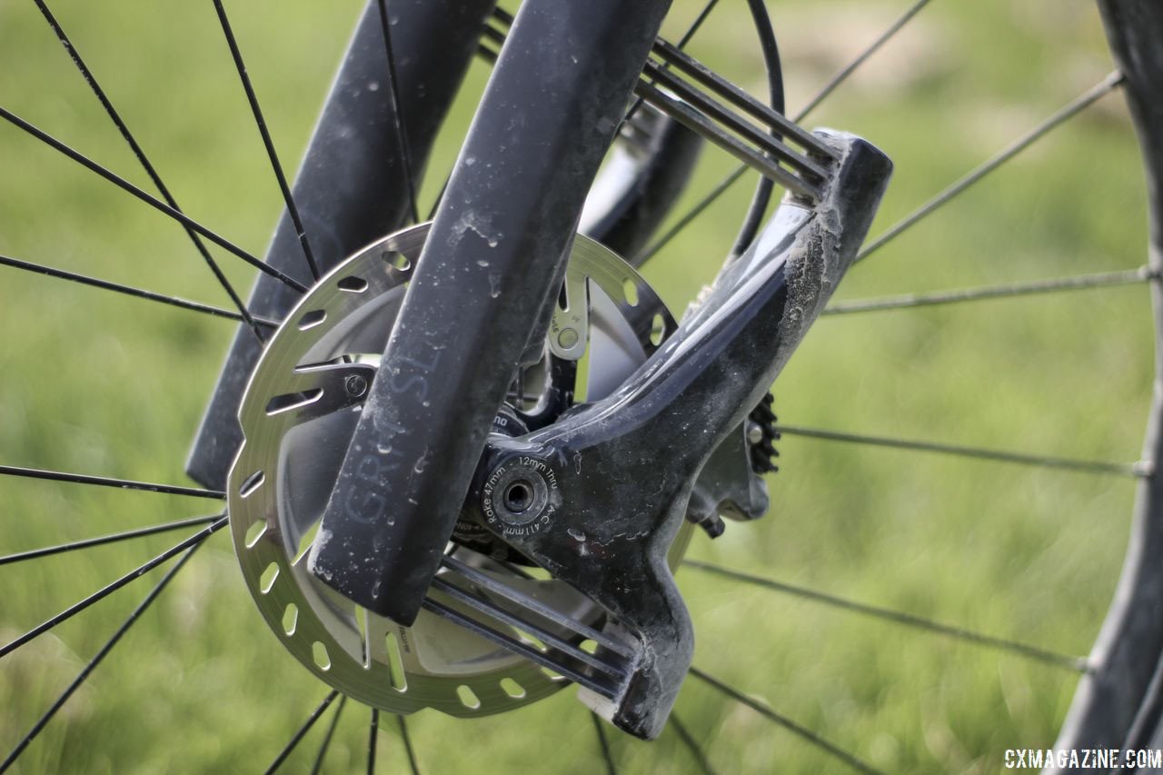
From the viewpoint of this photo, the silver metal rotor at x=319, y=440 is 51 cm away.
The real-world width of the silver metal rotor at x=319, y=440 is close to 15 cm.
In this image, the depth of the bicycle spoke at x=899, y=616 is roughly 68 cm.
